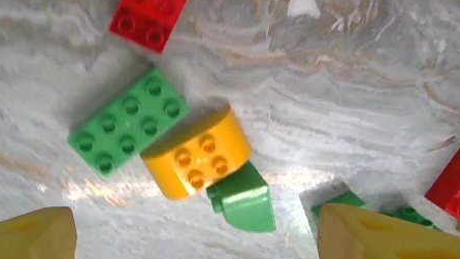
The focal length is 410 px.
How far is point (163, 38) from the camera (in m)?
0.219
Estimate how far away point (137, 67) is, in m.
0.239
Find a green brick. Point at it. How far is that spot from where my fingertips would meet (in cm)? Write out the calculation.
Where the fingertips would meet: pixel (195, 228), depth ≈ 9.3 cm
Green brick: pixel (151, 106), depth ≈ 22.5 cm
Ahead = object depth − fingertip depth = 22.5 − 9.3 = 13.2 cm
Right of the fingertips ≈ -2.3 cm
Down from the fingertips ≈ -1.8 cm
Distance = √(ahead² + right² + down²) = √(13.2² + (-2.3)² + (-1.8)²) = 13.5 cm
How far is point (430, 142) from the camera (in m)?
0.284
